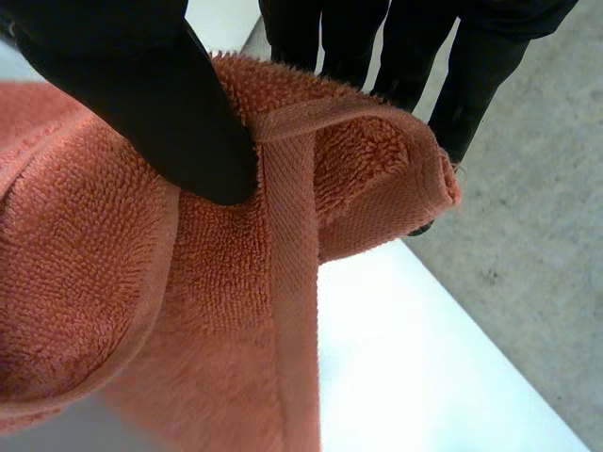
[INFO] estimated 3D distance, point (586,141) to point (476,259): 229 mm
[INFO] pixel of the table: (395,348)
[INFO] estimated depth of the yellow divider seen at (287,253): not found
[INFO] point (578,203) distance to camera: 528 mm
